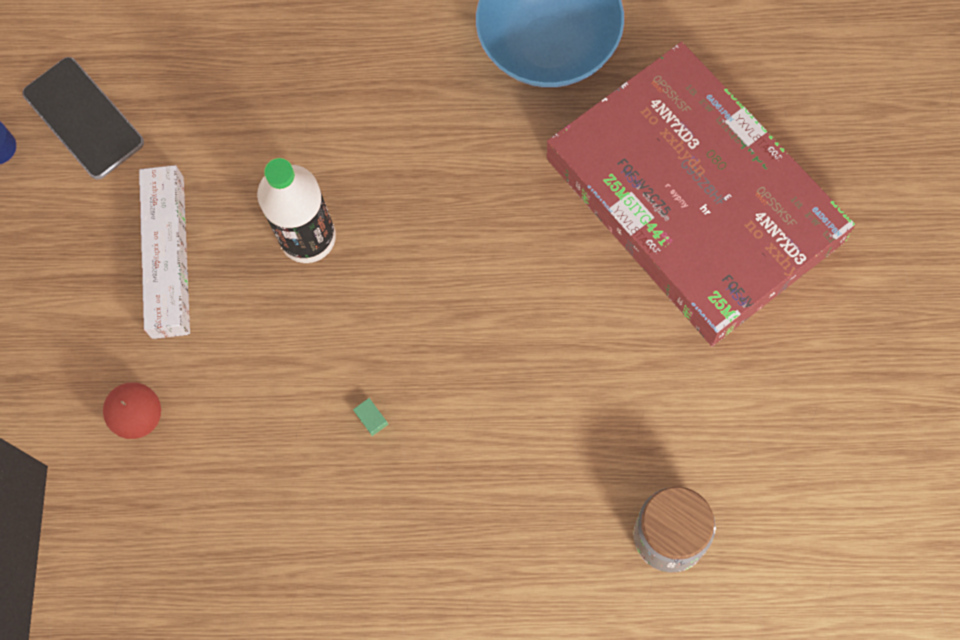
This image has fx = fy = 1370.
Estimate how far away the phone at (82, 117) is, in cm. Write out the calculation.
Actual span ~ 7.7 cm
Edge pixels: (58, 138), (107, 97)
Span in the image = sqrt((107 - 58)**2 + (138 - 97)**2) = 64 px
Distance = focal length * actual span / span in the image = 1370 * 7.7 / 64 = 164.8 cm
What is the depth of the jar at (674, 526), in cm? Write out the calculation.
Actual span ~ 8.9 cm
Edge pixels: (674, 487), (674, 571)
Span in the image = 571 - 487 = 84 px
Distance = focal length * actual span / span in the image = 1370 * 8.9 / 84 = 145.2 cm
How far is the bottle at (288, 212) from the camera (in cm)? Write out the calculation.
Actual span ~ 6.4 cm
Edge pixels: (269, 222), (322, 196)
Span in the image = sqrt((322 - 269)**2 + (222 - 196)**2) = 59 px
Distance = focal length * actual span / span in the image = 1370 * 6.4 / 59 = 148.6 cm
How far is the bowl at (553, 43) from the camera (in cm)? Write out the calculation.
Actual span ~ 16.3 cm
Edge pixels: (481, 43), (618, 43)
Span in the image = 618 - 481 = 137 px
Distance = focal length * actual span / span in the image = 1370 * 16.3 / 137 = 163.0 cm
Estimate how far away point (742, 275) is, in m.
1.52
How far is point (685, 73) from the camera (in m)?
1.60
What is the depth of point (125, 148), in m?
1.65
